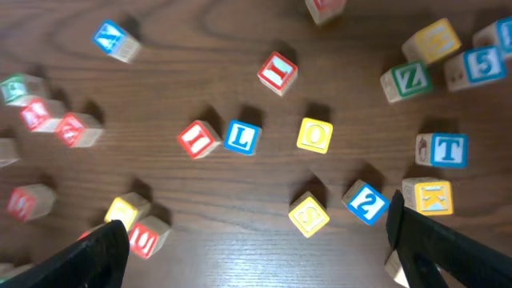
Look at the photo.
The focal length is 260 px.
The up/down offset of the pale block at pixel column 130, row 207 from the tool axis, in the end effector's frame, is 0.11 metres down.
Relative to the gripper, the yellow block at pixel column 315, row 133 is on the right.
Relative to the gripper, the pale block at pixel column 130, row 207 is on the left.
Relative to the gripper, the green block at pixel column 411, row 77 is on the right.
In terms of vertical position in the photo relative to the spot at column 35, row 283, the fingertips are further up.
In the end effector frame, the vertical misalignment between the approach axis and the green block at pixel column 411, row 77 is 0.03 metres up.
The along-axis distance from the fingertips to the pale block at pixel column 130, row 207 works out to 0.15 metres.
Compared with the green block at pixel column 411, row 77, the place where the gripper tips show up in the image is lower.
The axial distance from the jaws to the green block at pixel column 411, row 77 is 0.17 metres.
